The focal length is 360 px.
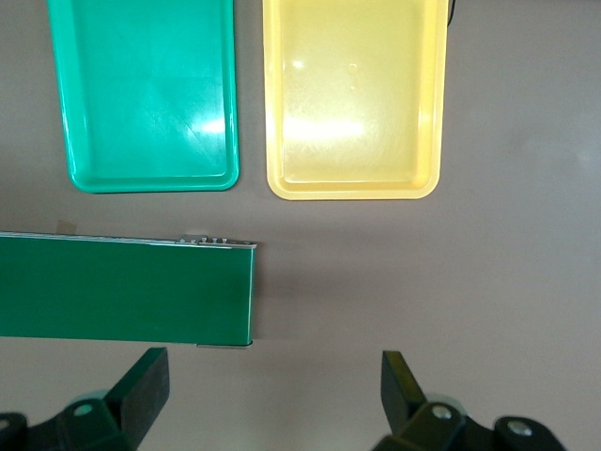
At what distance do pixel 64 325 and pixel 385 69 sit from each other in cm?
60.9

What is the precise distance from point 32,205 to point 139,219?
16.6 cm

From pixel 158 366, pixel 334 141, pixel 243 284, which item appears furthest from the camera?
pixel 334 141

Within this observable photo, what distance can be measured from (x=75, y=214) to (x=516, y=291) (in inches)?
29.04

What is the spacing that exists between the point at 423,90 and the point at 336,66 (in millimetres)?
138

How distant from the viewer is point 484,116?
1.866 feet

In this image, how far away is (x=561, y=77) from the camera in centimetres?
56.5

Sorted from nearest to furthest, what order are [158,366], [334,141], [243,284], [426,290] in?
[158,366] → [243,284] → [334,141] → [426,290]

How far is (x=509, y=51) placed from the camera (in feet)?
1.820

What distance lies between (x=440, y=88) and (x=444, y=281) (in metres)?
0.308

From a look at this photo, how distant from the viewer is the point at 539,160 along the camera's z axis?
584 millimetres

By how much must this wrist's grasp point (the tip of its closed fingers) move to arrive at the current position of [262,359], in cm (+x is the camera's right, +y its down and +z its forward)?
(-5.8, 16.6, 45.6)

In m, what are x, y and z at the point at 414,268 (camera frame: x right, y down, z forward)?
(0.186, 0.069, 0.604)

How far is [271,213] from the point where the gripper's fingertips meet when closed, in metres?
0.425

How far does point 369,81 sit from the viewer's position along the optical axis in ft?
1.814

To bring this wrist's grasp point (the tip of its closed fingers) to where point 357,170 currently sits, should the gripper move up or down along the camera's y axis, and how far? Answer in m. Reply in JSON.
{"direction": "up", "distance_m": 0.149}

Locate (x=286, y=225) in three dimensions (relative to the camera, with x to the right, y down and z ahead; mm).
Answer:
(-26, -3, 583)

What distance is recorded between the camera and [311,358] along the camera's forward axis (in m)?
0.623

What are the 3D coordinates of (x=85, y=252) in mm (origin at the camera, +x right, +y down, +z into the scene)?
(-306, 36, 509)

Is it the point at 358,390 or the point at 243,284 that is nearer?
the point at 243,284

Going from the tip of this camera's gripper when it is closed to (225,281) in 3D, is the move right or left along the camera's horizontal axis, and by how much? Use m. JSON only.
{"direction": "left", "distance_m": 0.101}

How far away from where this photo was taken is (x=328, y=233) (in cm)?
58.8

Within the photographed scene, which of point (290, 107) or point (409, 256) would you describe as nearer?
point (290, 107)

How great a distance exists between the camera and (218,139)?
21.92 inches

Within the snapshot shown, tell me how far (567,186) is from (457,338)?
31.2 cm

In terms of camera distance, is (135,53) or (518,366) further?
(518,366)

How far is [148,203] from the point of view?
22.42 inches
